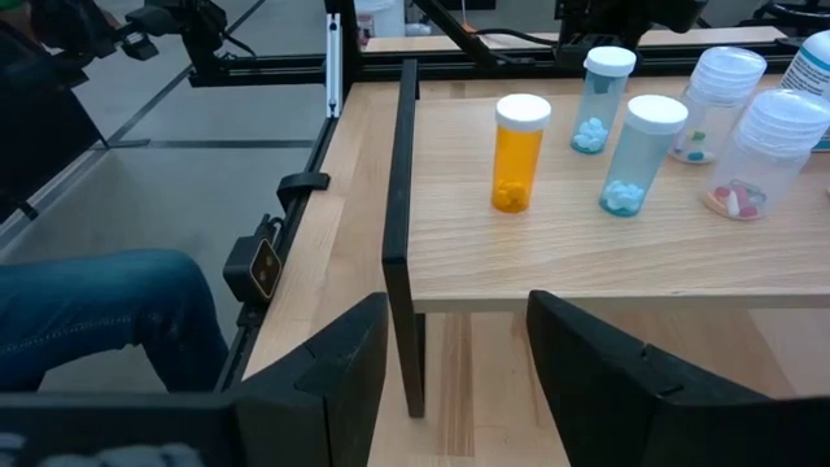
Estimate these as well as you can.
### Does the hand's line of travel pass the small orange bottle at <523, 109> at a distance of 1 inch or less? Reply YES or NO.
NO

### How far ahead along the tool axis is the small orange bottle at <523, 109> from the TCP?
0.117 metres

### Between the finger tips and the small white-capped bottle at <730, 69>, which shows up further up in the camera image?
the small white-capped bottle at <730, 69>

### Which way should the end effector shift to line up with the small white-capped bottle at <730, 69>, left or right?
right

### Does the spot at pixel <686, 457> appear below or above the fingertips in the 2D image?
below

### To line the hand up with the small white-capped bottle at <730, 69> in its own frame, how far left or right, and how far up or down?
0.161 metres right, 0.061 metres up

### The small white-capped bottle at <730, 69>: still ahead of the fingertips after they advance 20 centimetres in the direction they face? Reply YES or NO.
NO

